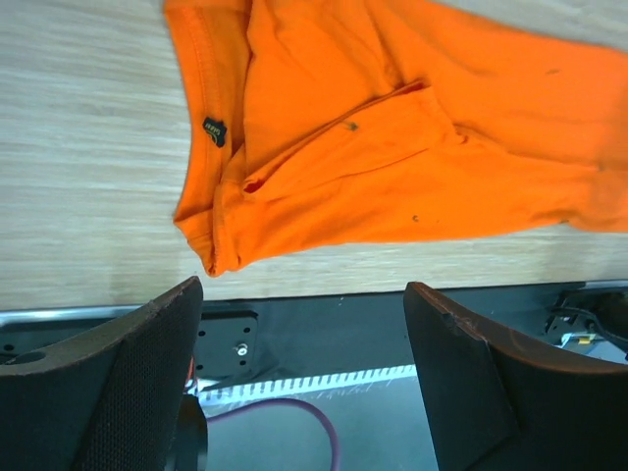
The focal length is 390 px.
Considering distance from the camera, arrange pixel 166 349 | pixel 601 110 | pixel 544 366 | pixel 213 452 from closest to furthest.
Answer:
pixel 544 366, pixel 166 349, pixel 601 110, pixel 213 452

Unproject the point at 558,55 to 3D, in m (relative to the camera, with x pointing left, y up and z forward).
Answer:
(-0.213, 0.159, 0.332)

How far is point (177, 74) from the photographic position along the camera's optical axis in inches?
9.78

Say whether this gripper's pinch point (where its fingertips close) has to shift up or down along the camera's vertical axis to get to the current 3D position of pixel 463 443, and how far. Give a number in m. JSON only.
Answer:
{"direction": "down", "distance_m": 0.030}

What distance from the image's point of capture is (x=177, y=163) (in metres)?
0.275

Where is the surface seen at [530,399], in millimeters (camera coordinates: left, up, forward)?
(-36, -27, 64)

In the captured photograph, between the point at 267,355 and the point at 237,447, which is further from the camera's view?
the point at 237,447

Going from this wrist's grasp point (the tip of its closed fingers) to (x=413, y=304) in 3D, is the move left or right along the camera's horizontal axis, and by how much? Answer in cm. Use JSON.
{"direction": "right", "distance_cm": 3.7}

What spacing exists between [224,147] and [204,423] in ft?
0.598

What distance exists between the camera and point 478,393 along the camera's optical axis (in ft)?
0.270

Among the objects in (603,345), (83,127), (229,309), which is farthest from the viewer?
(603,345)

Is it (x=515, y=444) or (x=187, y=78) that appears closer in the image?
(x=515, y=444)

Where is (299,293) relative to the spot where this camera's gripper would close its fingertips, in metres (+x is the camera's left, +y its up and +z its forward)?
(0.011, -0.035, 0.218)

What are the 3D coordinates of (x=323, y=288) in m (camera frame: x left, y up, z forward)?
(-0.008, -0.050, 0.373)

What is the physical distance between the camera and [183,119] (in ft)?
0.861

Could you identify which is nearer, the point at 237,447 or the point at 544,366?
the point at 544,366

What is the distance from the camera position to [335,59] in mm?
267

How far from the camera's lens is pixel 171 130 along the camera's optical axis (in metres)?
0.263

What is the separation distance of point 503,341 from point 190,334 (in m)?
0.094

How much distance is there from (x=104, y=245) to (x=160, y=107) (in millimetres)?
111

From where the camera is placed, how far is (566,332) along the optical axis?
1.793 ft

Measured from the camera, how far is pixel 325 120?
286 mm

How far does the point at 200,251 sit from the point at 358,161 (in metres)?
0.142

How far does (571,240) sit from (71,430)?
1.764 feet

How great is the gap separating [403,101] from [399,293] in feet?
0.663

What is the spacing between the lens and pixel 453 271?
42.2cm

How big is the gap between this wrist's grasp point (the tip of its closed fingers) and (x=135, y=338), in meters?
0.073
